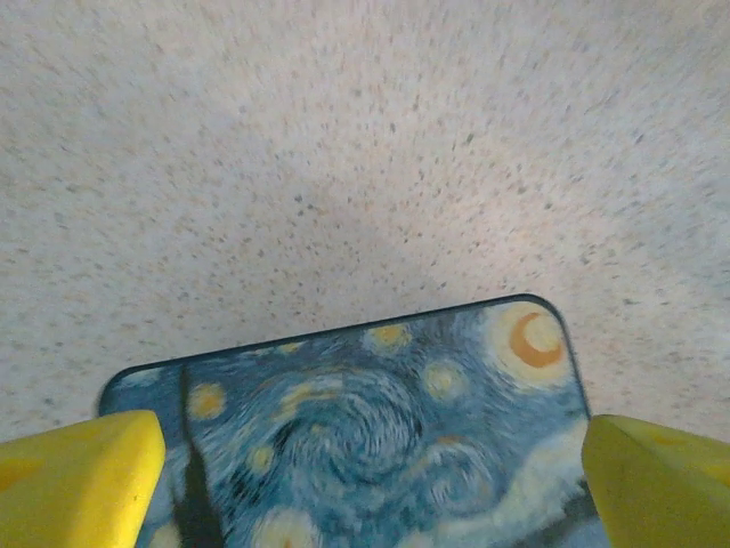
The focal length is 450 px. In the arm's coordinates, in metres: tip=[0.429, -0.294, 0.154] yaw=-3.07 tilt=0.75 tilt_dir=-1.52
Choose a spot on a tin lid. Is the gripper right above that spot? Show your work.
Tin lid: at (376, 422)
Where the gripper would land: (367, 422)
Offset right in the picture ≈ 0.004 m
Offset up in the picture ≈ 0.000 m
Picture right, in the arm's axes = (cos(yaw), sin(yaw)) = (cos(-3.07), sin(-3.07)) = (-0.997, -0.072)
Picture up, in the arm's axes = (-sin(yaw), cos(yaw)) = (0.072, -0.997)
Move = offset right × picture right + offset up × picture up = 0.004 × (-0.997, -0.072) + 0.000 × (0.072, -0.997) = (-0.004, 0.000) m
Goal = tip + move = (0.429, -0.294) + (-0.004, 0.000) = (0.425, -0.294) m
Distance to move = √((-0.004)² + 0.000²) = 0.004 m
Lined up (within 0.02 m)? 0.004 < 0.02, so yes
